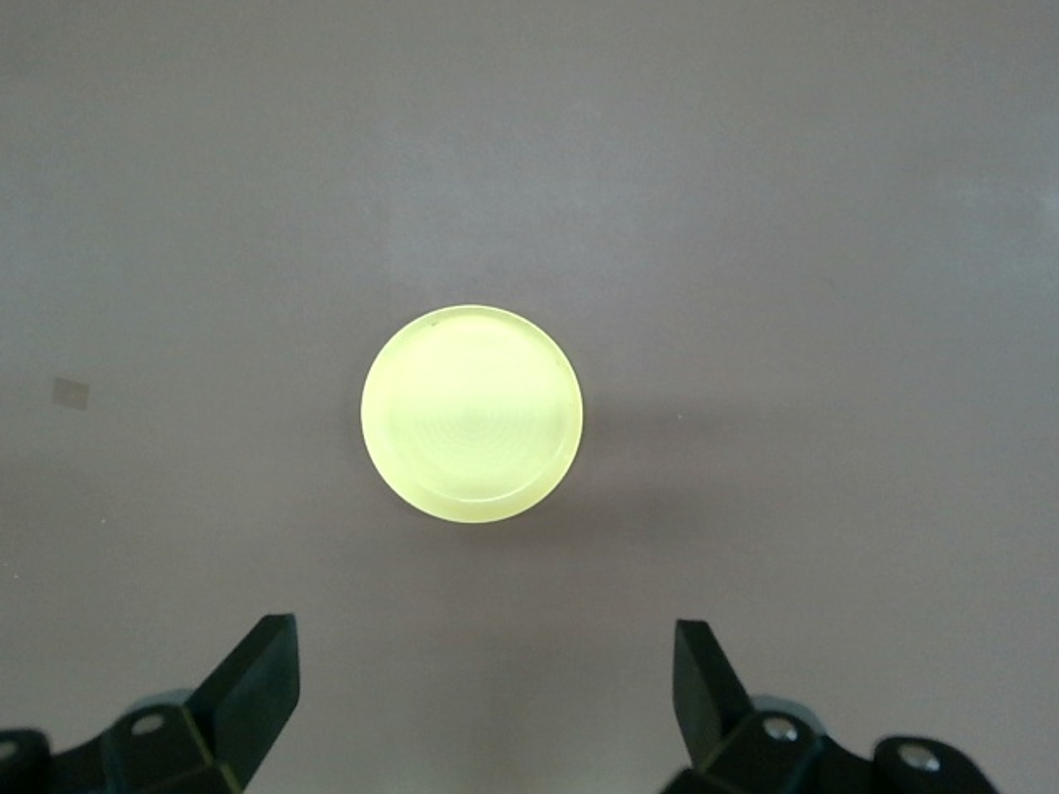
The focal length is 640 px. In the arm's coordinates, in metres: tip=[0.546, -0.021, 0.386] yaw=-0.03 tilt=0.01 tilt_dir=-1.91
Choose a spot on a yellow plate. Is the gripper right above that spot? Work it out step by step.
Yellow plate: pixel (472, 396)
Spot straight below the gripper: (518, 410)
Error right in the image ≈ -0.039 m
Error up in the image ≈ 0.012 m
Image right, in the arm's axes = (cos(yaw), sin(yaw)) = (cos(-0.03), sin(-0.03)) = (1.000, -0.030)
Image up, in the arm's axes = (-sin(yaw), cos(yaw)) = (0.030, 1.000)
Move = error right × image right + error up × image up = -0.039 × (1.000, -0.030) + 0.012 × (0.030, 1.000) = (-0.039, 0.013) m
New position = tip + move = (0.546, -0.021) + (-0.039, 0.013) = (0.507, -0.008) m
Distance to move = √((-0.039)² + 0.013²) = 0.041 m
Lined up (within 0.02 m)? 0.041 ≥ 0.02, so no
